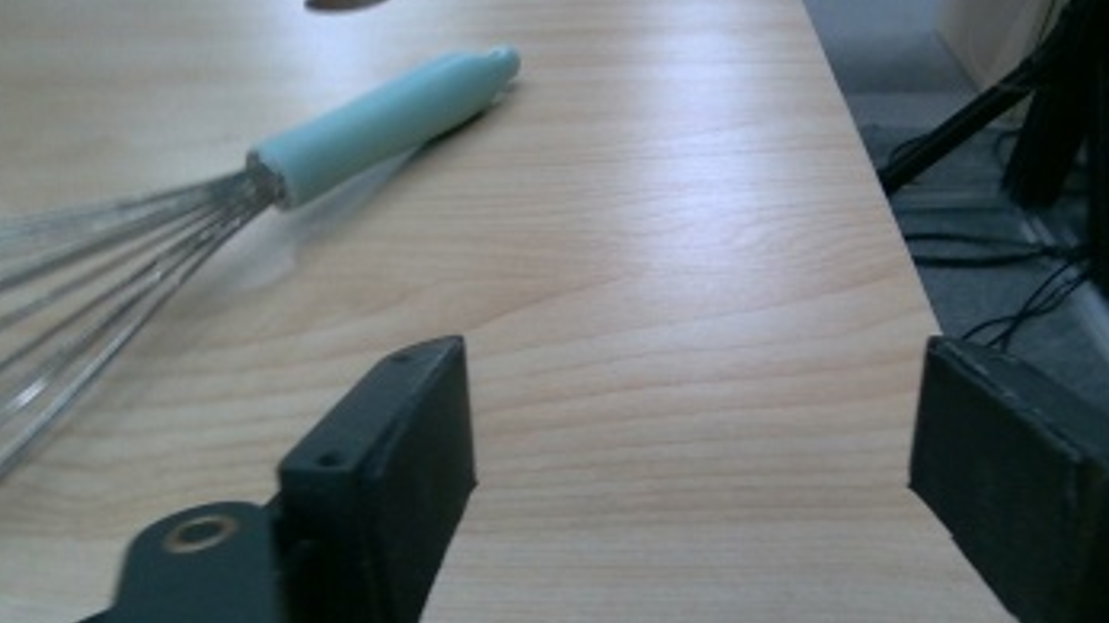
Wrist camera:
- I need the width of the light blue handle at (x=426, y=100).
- 2.3 centimeters.
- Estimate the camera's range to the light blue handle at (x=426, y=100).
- 25.3 centimeters.
